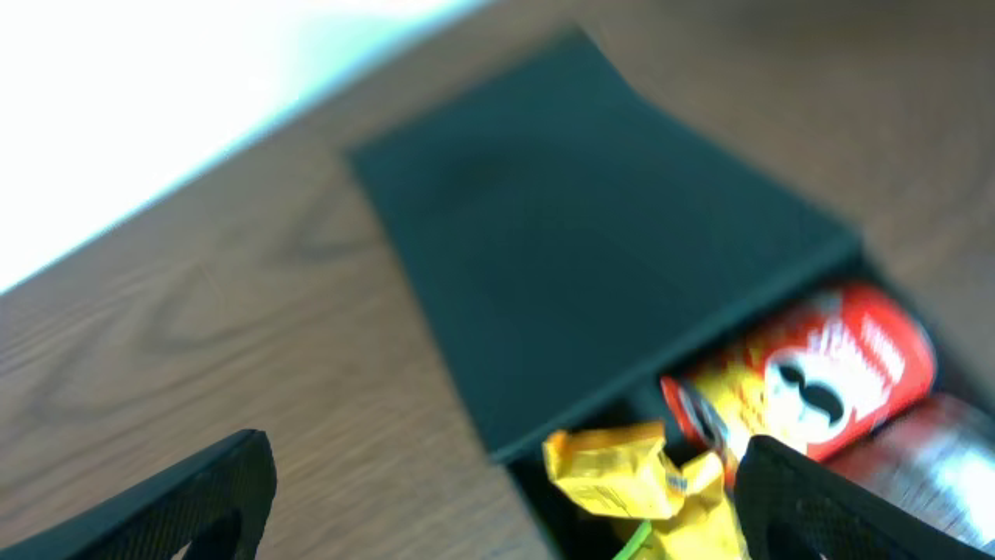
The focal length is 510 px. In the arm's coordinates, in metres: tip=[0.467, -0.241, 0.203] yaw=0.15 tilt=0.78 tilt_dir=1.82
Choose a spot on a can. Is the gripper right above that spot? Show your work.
Can: at (830, 367)
Where the gripper would land: (528, 452)
Offset right in the picture ≈ 0.136 m
Offset up in the picture ≈ 0.037 m
Picture right, in the arm's axes = (cos(yaw), sin(yaw)) = (cos(0.15), sin(0.15)) = (0.989, 0.149)
Picture up, in the arm's axes = (-sin(yaw), cos(yaw)) = (-0.149, 0.989)
Move = offset right × picture right + offset up × picture up = 0.136 × (0.989, 0.149) + 0.037 × (-0.149, 0.989) = (0.129, 0.057) m
New position = tip + move = (0.467, -0.241) + (0.129, 0.057) = (0.596, -0.184) m
Distance to move = √(0.129² + 0.057²) = 0.141 m
Lined up (within 0.02 m)? 0.141 ≥ 0.02, so no
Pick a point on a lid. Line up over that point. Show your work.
Lid: at (596, 241)
Where the gripper would land: (528, 452)
Offset right in the picture ≈ 0.037 m
Offset up in the picture ≈ 0.110 m
Picture right, in the arm's axes = (cos(yaw), sin(yaw)) = (cos(0.15), sin(0.15)) = (0.989, 0.149)
Picture up, in the arm's axes = (-sin(yaw), cos(yaw)) = (-0.149, 0.989)
Move = offset right × picture right + offset up × picture up = 0.037 × (0.989, 0.149) + 0.110 × (-0.149, 0.989) = (0.020, 0.114) m
New position = tip + move = (0.467, -0.241) + (0.020, 0.114) = (0.487, -0.127) m
Distance to move = √(0.020² + 0.114²) = 0.116 m
Lined up before moving (within 0.02 m)? 0.116 ≥ 0.02, so no
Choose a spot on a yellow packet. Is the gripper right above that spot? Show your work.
Yellow packet: at (610, 469)
Where the gripper would land: (528, 452)
Offset right in the picture ≈ 0.035 m
Offset up in the picture ≈ -0.007 m
Picture right, in the arm's axes = (cos(yaw), sin(yaw)) = (cos(0.15), sin(0.15)) = (0.989, 0.149)
Picture up, in the arm's axes = (-sin(yaw), cos(yaw)) = (-0.149, 0.989)
Move = offset right × picture right + offset up × picture up = 0.035 × (0.989, 0.149) + (-0.007) × (-0.149, 0.989) = (0.036, -0.002) m
New position = tip + move = (0.467, -0.241) + (0.036, -0.002) = (0.503, -0.243) m
Distance to move = √(0.036² + (-0.002)²) = 0.036 m
Lined up (within 0.02 m)? 0.036 ≥ 0.02, so no
